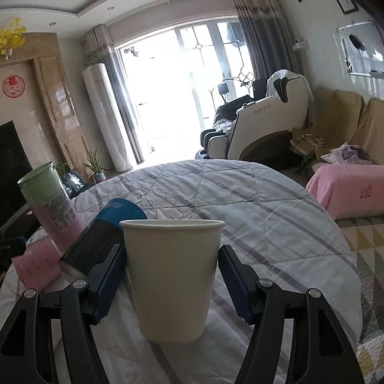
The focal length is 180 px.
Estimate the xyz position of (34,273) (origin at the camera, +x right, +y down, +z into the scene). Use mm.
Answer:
(-185, 96, 139)

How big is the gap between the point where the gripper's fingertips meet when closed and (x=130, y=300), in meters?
0.079

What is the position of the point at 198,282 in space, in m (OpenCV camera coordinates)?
(0.005, 0.050, 0.093)

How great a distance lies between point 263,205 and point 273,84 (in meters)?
1.719

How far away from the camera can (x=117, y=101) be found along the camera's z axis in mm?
2341

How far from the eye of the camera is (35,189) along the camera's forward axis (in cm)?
18.0

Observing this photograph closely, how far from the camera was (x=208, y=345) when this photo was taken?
4.02 inches

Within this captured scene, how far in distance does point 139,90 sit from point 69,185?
214.4cm

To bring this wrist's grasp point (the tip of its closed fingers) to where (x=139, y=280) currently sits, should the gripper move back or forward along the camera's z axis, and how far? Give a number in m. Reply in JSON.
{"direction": "back", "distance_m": 0.033}

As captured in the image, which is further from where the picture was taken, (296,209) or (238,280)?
(296,209)

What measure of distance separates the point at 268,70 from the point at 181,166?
2362 millimetres

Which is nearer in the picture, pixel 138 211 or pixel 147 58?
pixel 138 211

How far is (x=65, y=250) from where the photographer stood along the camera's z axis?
0.229m

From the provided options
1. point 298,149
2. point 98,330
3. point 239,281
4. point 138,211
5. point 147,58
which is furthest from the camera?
point 147,58

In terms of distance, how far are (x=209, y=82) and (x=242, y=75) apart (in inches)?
20.28

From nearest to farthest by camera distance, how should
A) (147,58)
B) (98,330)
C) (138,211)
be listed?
1. (98,330)
2. (138,211)
3. (147,58)

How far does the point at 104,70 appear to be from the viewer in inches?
76.73

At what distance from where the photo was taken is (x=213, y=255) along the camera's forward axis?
0.101m

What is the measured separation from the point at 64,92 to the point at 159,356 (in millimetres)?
2656

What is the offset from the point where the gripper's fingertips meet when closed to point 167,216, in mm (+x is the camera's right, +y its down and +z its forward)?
(-22, -8, 133)

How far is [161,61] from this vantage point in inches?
99.55

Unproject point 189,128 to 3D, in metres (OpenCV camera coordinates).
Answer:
(-0.037, -1.109, 3.094)

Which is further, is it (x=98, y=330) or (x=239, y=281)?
(x=98, y=330)

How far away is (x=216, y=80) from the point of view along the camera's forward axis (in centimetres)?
233.0

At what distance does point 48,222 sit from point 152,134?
3.288 meters

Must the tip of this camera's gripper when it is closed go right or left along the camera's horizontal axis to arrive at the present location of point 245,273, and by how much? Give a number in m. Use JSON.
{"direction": "right", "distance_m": 0.041}

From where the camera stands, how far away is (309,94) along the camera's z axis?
1.405 m
